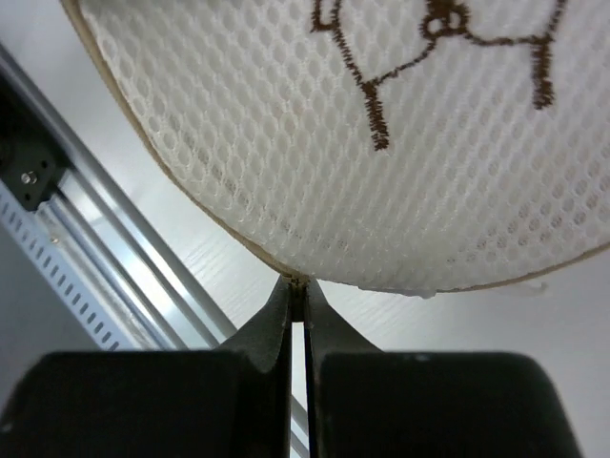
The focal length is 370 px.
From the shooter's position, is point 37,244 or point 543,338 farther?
point 37,244

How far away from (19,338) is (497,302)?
45.0 cm

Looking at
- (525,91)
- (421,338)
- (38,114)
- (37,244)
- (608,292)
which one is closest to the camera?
(525,91)

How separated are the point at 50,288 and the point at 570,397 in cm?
41.2

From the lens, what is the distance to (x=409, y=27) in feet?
0.263

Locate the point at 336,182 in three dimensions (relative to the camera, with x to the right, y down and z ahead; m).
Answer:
(0.009, -0.012, 0.098)

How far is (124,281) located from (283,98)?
0.893 ft

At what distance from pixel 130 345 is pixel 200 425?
339mm

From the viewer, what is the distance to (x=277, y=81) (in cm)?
8.7

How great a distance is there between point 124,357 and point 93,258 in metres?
0.324

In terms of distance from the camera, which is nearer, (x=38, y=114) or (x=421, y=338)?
(x=421, y=338)

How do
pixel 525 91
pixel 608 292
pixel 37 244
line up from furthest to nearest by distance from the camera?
1. pixel 37 244
2. pixel 608 292
3. pixel 525 91

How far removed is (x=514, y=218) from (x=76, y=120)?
309 millimetres

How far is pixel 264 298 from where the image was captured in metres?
0.258

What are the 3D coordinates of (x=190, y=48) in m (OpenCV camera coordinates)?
(-0.025, -0.040, 0.081)

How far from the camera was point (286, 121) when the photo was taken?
91 mm

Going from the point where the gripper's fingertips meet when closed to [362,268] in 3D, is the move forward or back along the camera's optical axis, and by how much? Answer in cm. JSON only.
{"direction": "back", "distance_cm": 4.2}

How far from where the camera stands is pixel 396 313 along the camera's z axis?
8.84 inches

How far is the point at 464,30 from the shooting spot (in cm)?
7.9

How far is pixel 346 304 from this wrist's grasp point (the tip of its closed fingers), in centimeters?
9.5

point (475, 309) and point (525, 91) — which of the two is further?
point (475, 309)

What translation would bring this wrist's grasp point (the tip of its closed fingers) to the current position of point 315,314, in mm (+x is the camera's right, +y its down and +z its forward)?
(5, 2, -48)

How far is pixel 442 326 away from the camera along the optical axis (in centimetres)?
21.6

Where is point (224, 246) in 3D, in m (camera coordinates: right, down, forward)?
(-0.055, 0.012, 0.261)

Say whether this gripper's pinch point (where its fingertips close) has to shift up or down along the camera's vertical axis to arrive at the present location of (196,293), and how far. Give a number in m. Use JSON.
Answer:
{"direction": "down", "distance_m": 0.027}

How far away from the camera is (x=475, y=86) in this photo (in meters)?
0.083

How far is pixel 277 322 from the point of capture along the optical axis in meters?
0.096
